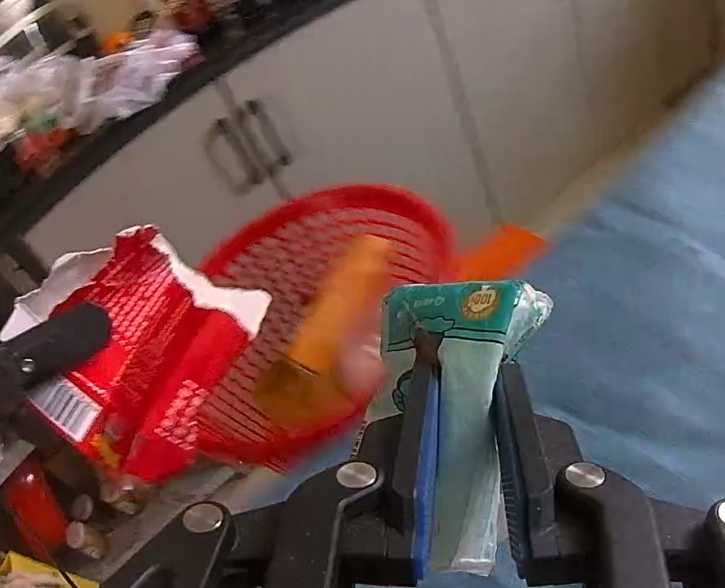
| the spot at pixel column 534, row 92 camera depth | 986 millimeters |
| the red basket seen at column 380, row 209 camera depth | 337 millimeters |
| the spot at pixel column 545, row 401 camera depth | 191 millimeters |
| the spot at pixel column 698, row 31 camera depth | 1171 millimeters |
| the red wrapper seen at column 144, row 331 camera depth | 167 millimeters |
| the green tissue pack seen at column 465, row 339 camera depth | 114 millimeters |
